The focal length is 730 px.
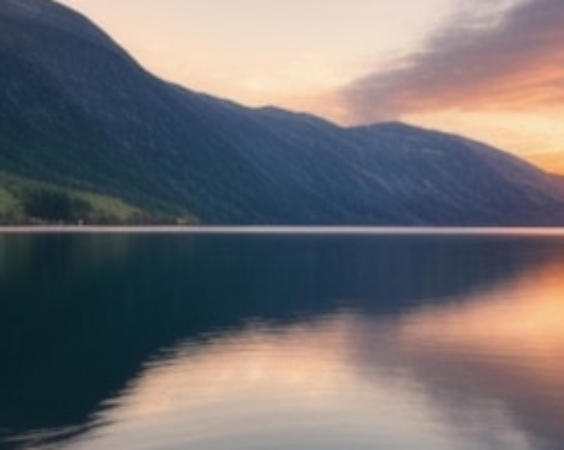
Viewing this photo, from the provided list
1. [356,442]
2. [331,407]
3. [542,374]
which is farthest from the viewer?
[542,374]

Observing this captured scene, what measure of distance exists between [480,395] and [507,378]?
698 centimetres

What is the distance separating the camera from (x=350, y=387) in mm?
56823

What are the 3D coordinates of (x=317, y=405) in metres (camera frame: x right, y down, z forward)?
(2.68, 12.64, 51.51)

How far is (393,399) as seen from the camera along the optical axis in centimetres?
5269

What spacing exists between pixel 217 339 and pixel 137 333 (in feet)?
33.6

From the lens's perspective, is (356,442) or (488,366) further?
(488,366)

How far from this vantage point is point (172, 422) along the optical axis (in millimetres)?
48075

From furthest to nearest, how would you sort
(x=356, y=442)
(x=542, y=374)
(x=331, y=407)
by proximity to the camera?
(x=542, y=374) → (x=331, y=407) → (x=356, y=442)

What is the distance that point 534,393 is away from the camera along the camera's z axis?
5428 centimetres

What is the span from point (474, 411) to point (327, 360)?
2023 centimetres

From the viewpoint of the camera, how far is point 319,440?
43.4m

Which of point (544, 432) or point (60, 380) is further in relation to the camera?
point (60, 380)

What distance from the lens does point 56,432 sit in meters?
46.9

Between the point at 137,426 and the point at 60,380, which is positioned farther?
the point at 60,380

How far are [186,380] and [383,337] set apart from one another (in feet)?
88.0

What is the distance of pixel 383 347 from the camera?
73.5 metres

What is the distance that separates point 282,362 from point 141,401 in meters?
15.6

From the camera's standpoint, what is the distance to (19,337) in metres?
80.0

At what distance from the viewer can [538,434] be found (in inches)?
1690

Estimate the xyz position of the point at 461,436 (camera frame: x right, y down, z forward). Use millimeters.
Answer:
(10906, 12833, 43148)

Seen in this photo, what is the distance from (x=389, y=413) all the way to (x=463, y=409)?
17.5 ft

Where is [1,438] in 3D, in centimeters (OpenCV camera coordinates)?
(-1571, 1232, 4588)
